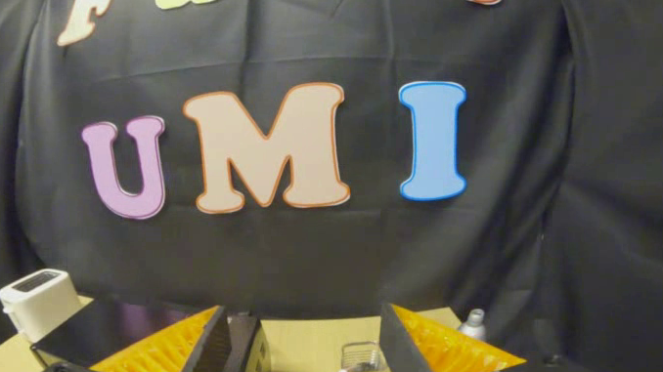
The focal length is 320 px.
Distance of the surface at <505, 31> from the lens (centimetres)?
64.4
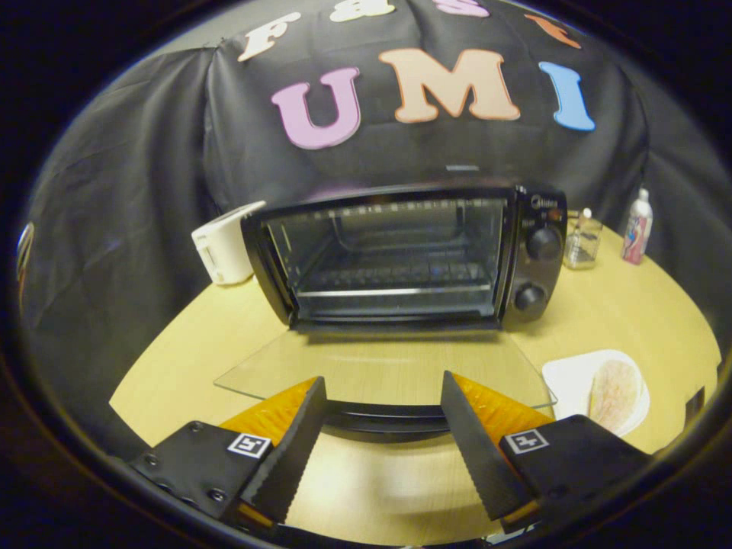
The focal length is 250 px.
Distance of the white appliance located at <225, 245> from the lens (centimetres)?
47.7
